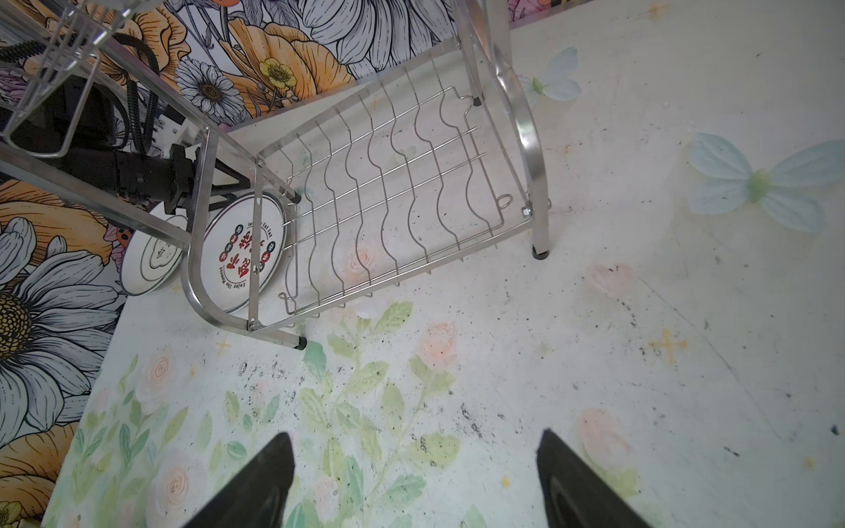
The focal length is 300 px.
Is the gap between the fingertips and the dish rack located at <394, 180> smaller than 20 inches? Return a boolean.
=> true
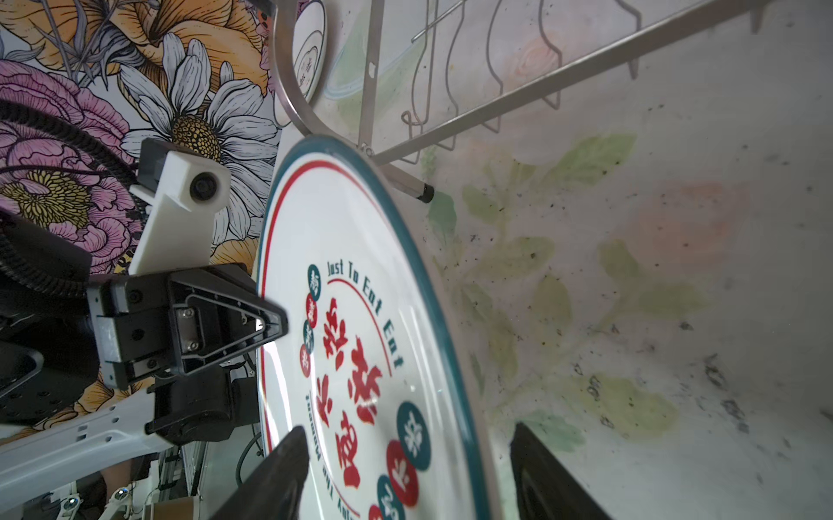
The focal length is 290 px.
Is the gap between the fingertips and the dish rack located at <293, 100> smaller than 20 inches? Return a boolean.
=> true
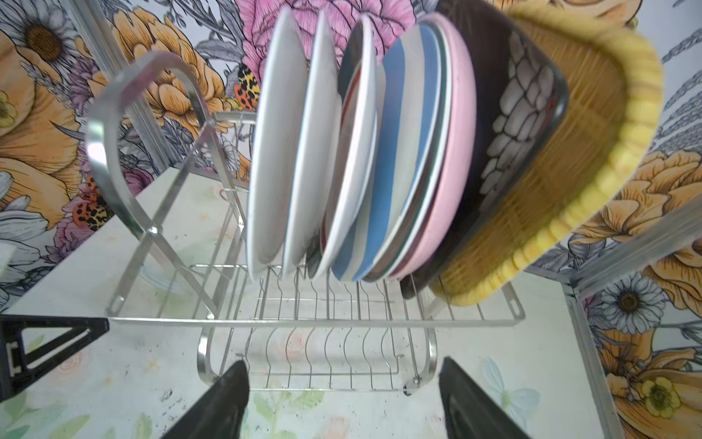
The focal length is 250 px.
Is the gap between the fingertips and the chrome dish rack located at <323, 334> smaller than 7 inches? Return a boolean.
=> false
